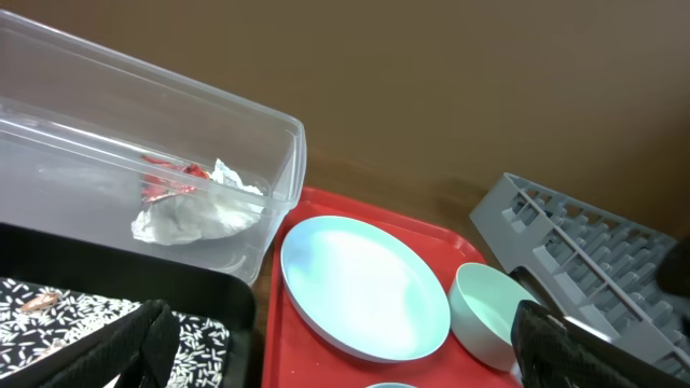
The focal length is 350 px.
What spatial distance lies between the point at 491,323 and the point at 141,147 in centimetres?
45.1

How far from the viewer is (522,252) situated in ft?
1.697

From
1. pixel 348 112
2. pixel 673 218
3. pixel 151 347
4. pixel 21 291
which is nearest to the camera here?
pixel 151 347

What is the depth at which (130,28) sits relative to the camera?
496mm

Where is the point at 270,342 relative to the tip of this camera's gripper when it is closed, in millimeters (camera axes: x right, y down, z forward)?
(-55, 76, 164)

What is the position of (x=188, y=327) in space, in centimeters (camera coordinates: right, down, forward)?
(-11.6, 9.7, 25.6)

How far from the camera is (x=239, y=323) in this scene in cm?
26.3

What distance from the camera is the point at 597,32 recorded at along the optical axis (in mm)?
571

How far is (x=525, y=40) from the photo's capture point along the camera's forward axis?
565mm

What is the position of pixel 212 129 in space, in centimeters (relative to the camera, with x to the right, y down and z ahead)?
(-15.2, -7.5, 39.8)

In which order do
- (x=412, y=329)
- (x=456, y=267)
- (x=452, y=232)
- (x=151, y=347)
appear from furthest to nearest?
(x=452, y=232) → (x=456, y=267) → (x=412, y=329) → (x=151, y=347)

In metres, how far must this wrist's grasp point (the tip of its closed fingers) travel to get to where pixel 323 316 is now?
0.229

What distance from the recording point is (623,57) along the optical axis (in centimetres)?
59.7

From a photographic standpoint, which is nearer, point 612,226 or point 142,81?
point 142,81

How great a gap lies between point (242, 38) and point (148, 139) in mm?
221

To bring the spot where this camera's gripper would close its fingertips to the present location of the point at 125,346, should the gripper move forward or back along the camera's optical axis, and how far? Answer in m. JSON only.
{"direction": "back", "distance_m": 0.021}

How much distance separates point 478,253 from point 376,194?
178 mm

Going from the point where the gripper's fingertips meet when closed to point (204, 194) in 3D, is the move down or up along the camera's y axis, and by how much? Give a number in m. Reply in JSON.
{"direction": "up", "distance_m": 0.034}

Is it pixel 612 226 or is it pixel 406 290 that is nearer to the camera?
pixel 406 290

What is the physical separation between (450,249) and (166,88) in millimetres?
419

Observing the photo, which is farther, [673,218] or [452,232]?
[673,218]

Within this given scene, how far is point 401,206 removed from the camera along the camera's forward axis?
574mm

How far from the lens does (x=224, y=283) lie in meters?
0.259

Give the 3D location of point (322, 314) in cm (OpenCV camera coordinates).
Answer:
(-2.1, 10.7, 31.3)

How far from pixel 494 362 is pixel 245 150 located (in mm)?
347

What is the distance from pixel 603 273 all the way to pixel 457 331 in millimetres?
204

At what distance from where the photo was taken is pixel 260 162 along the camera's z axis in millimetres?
427
